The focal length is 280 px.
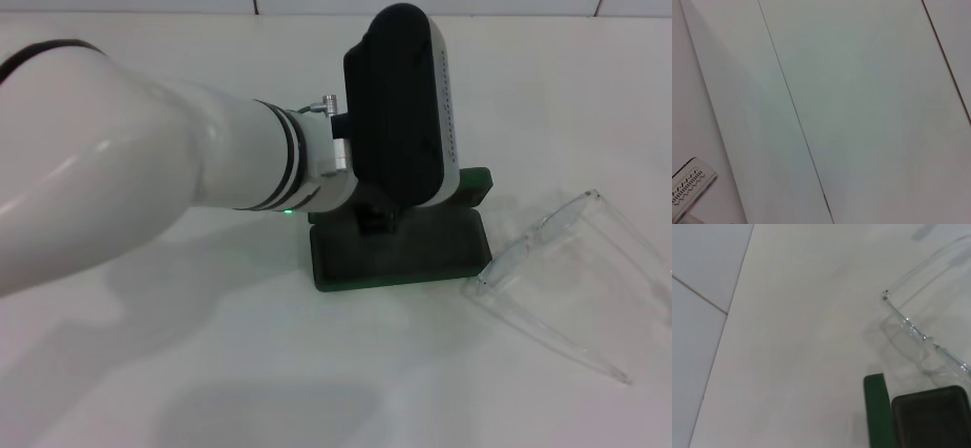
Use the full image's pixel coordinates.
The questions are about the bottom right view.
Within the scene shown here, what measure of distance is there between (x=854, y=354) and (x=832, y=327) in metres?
0.053

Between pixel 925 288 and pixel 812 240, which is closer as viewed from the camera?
pixel 925 288

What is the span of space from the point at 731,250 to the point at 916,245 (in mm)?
323

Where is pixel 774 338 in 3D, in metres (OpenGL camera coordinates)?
(-0.062, -0.001, -0.406)

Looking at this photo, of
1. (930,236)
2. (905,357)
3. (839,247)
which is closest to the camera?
(905,357)

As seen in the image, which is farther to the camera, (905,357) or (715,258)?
(715,258)

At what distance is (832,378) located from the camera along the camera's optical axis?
327mm

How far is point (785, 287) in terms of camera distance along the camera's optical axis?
1.465 feet

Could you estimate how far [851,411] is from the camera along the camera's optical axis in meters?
0.297

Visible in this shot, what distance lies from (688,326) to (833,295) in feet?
0.707

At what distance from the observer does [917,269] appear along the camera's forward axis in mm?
338

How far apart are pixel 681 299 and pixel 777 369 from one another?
176 mm

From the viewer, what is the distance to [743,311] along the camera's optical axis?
0.472 metres

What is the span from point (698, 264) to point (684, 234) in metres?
0.047

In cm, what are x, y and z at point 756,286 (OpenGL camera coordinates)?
(-10.5, 8.7, -48.6)

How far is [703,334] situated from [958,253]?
0.364 metres

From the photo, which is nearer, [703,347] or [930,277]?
[930,277]

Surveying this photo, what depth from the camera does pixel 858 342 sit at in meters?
0.332

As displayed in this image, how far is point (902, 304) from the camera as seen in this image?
0.326m

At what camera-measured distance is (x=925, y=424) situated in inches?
10.04

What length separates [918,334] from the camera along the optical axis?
30.0 centimetres

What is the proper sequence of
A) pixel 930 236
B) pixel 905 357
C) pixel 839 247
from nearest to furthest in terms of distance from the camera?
pixel 905 357 < pixel 930 236 < pixel 839 247

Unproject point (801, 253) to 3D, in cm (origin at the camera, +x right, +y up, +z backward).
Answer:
(-2.8, 13.6, -46.5)
